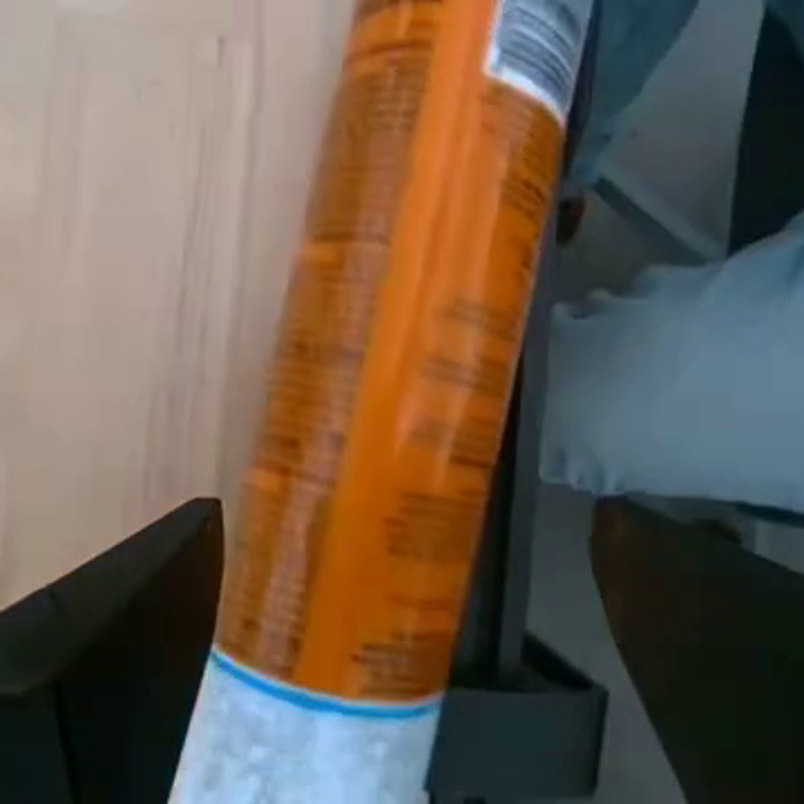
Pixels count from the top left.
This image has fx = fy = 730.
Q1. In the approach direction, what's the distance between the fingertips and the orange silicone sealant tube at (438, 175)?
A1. approx. 33 millimeters

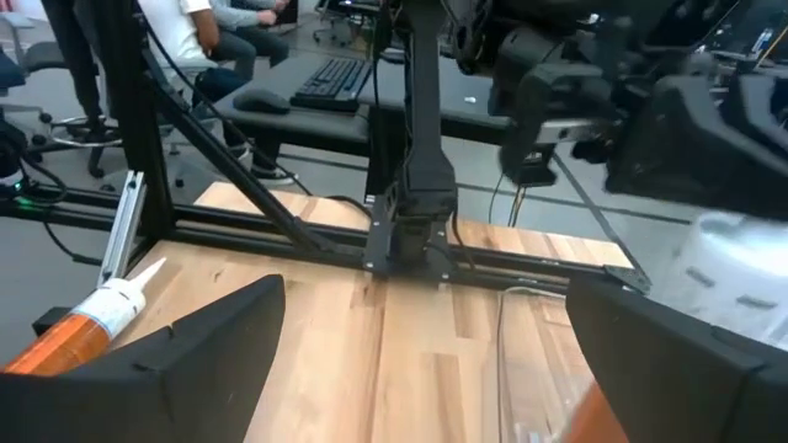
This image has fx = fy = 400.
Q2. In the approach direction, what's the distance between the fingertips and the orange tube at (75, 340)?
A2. approx. 217 millimeters

